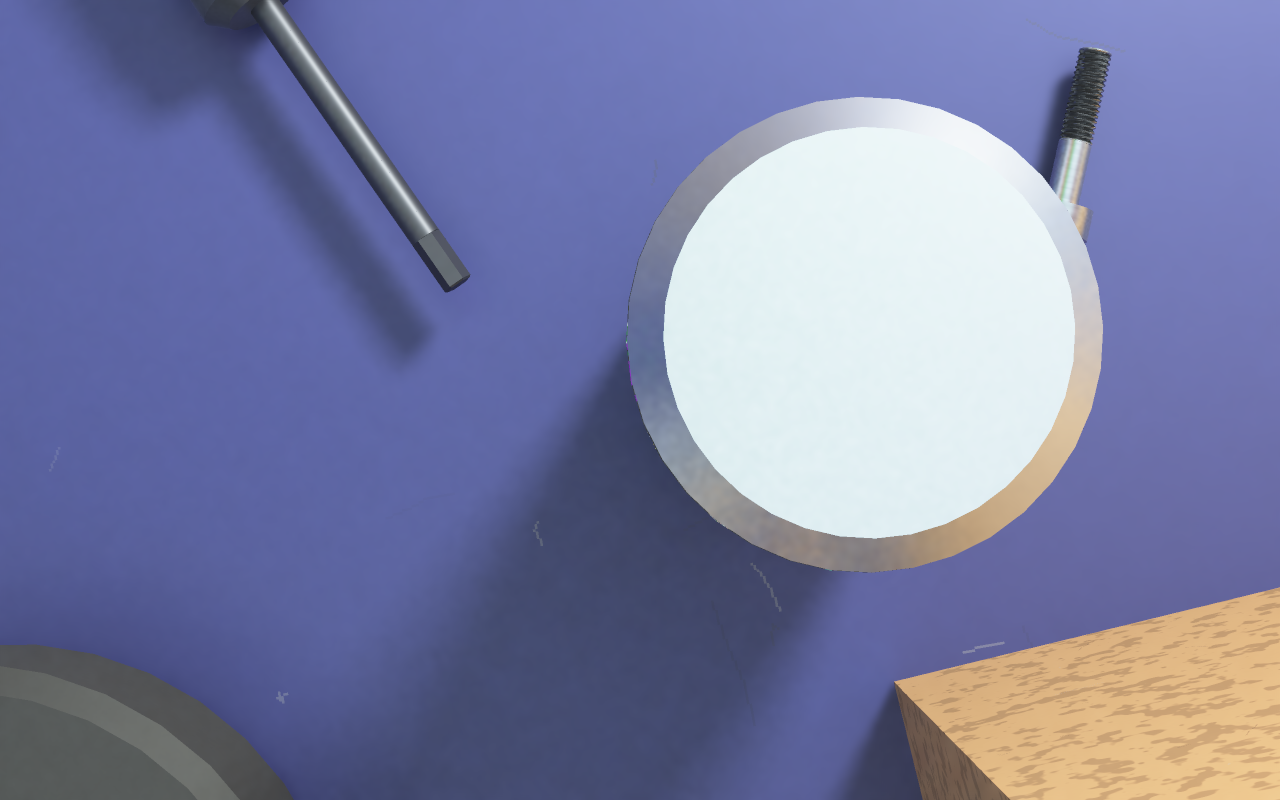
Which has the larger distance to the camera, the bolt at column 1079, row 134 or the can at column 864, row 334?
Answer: The bolt.
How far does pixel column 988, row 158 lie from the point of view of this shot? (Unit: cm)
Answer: 20.6 centimeters.
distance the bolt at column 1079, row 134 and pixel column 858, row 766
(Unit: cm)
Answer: 11.9 centimeters.
